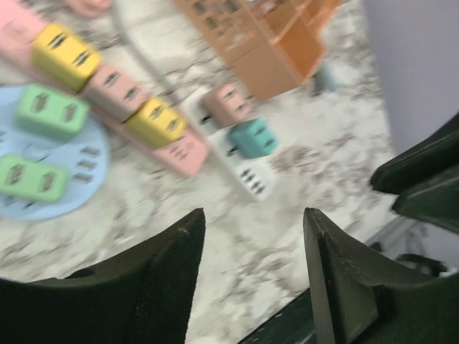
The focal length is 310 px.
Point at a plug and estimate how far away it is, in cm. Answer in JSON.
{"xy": [113, 91], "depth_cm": 24.9}
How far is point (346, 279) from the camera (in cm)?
7.6
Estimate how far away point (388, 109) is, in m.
0.74
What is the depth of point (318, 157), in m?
0.54
